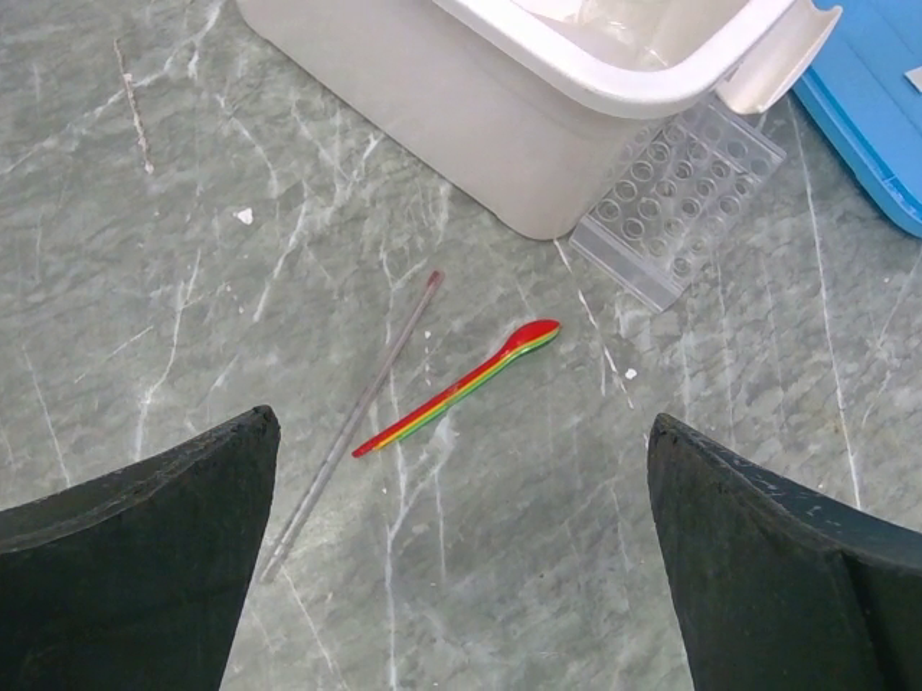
If the camera rolled a half turn around its lens axis, which side of the image would the thin stirring rod near <288, 536> be on, left or right?
[A] left [B] right
=> [B]
Which side edge of the image does the thin stirring rod near <288, 536> manage to be nearer to than the red-yellow-green spoon near <533, 334>, right or left?
[A] right [B] left
=> [B]
